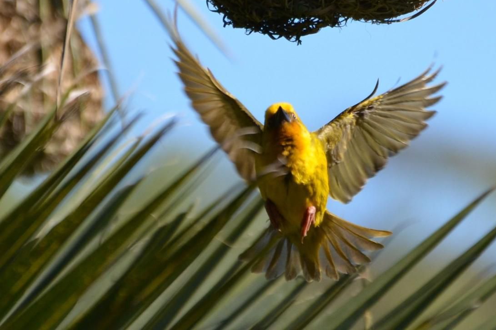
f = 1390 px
[request] Is the camera closer to the spot at (1,40) than to the yellow weaver bird at (308,166)?
[reply] Nope
[request] Could you estimate how far the spot at (295,135) is from the camera?
[reply] 1014 millimeters
[request] If I'm looking through this camera, how far away is the spot at (321,243)?
[reply] 1078 millimeters
[request] Guess how far the spot at (280,183) is from the lens.
[reply] 1019 millimeters
